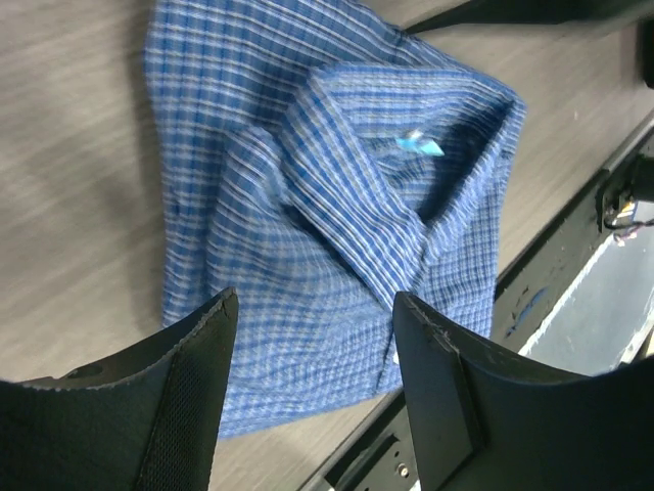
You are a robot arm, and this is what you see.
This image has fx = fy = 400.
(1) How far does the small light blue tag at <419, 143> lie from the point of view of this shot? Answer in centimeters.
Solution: ~22.1 centimeters
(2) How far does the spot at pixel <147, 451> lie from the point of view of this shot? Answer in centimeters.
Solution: ~7.0 centimeters
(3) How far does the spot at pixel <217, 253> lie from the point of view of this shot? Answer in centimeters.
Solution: ~17.1 centimeters
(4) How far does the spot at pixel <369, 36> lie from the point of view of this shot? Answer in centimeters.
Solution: ~20.8 centimeters
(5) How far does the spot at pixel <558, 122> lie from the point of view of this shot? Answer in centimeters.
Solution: ~41.0 centimeters
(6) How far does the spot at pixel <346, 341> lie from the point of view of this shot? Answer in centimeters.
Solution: ~22.1 centimeters
